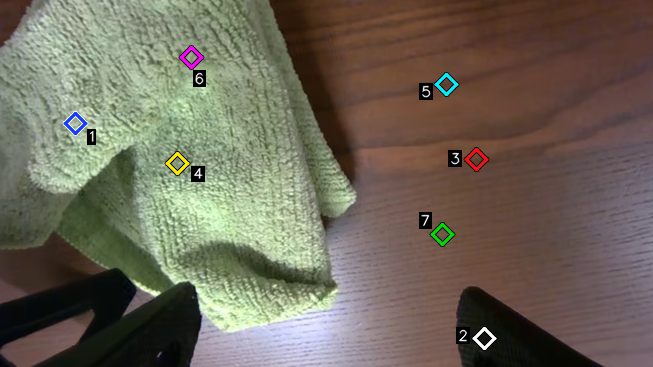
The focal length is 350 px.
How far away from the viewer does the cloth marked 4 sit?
Approx. 5.8 inches

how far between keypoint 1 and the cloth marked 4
Approx. 1.6 inches

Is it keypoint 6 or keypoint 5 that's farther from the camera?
Keypoint 5

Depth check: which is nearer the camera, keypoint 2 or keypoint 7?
Keypoint 2

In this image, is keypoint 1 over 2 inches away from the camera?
Yes

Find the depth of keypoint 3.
Approx. 8.0 inches

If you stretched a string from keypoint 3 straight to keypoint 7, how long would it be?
Approx. 2.0 inches

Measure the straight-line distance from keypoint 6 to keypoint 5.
Approx. 5.1 inches

